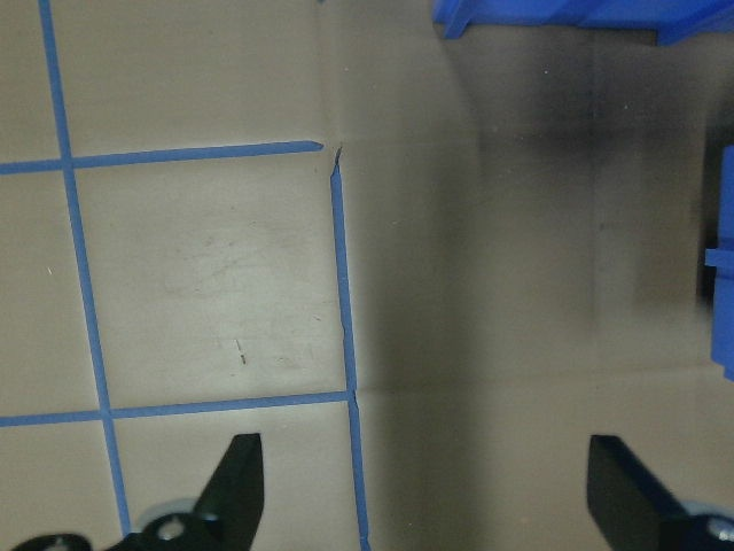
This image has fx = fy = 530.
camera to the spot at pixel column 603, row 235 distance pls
Seen from the camera, the spot at pixel column 603, row 235 lies at a depth of 19.3 in.
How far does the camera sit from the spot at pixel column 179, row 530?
From the viewpoint of this photo, the spot at pixel column 179, row 530 is 4.0 in away.
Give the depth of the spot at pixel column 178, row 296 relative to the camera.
In this image, the depth of the spot at pixel column 178, row 296 is roughly 19.5 in.
